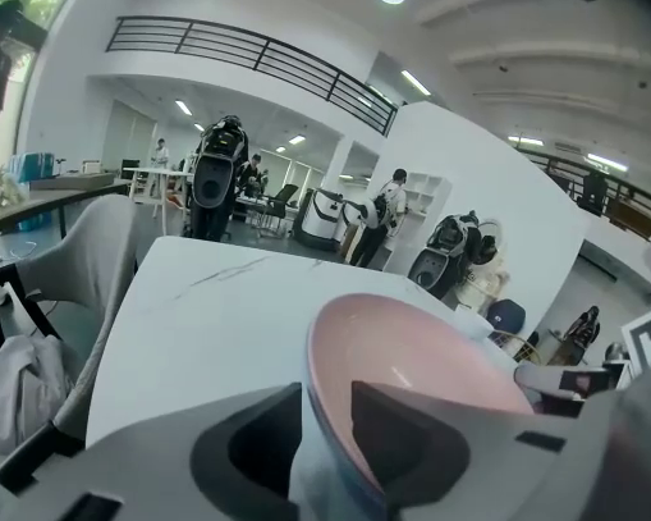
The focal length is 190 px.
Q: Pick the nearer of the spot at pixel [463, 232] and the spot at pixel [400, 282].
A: The spot at pixel [400, 282]
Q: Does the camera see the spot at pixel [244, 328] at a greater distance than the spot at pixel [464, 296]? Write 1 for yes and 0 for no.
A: 0
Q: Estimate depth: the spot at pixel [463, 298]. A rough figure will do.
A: Approximately 179 cm
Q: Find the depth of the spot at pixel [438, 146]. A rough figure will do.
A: Approximately 280 cm
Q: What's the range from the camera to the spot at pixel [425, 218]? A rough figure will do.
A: Approximately 265 cm
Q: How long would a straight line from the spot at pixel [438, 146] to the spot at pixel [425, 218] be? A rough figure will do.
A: Approximately 137 cm
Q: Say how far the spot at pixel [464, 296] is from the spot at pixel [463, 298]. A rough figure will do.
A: Approximately 3 cm
